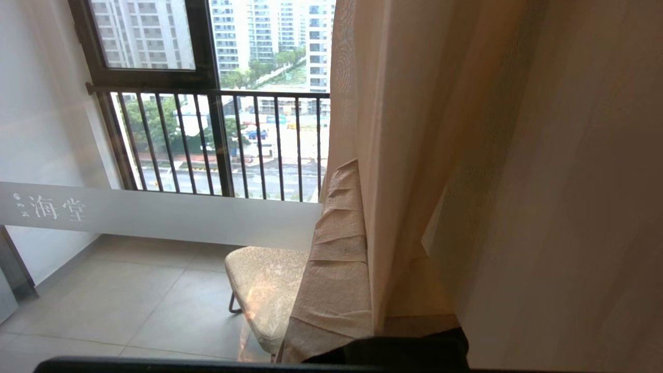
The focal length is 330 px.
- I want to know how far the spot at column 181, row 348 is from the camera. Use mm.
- around 1386 millimetres
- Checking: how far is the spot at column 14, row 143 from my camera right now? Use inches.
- around 59.6 inches
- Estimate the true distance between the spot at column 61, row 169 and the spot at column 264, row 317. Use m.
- around 1.441 metres
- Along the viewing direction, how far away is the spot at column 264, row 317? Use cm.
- around 112.6 centimetres
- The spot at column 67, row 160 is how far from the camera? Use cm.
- around 175.1 centimetres
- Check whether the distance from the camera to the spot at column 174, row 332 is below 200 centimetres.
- yes
